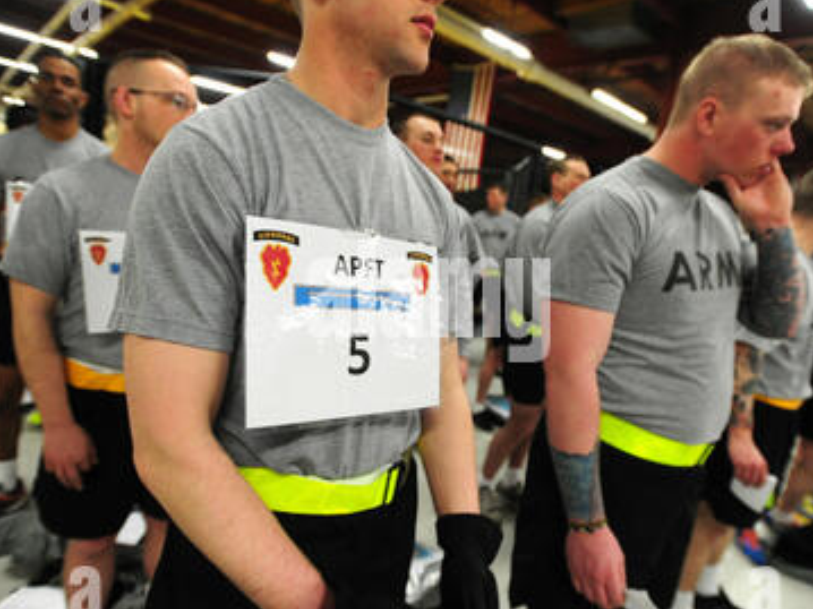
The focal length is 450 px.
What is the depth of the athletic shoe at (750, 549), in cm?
248.6
